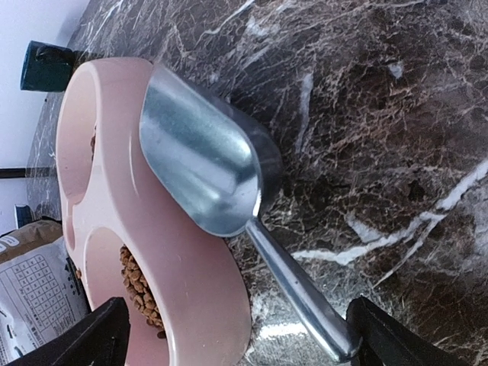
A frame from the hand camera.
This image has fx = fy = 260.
Query: left or right to line up w/ the pink double bowl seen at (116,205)?
1) left
2) right
Result: 1
Query: Is the pink double bowl higher or lower than the gripper's aim point in the wrist camera, and by what distance, in meters?
Result: 0.011m up
Query: The pink double bowl: still ahead of the fingertips after they advance 0.048m in the direction they face?
1) Yes
2) No
Result: 1
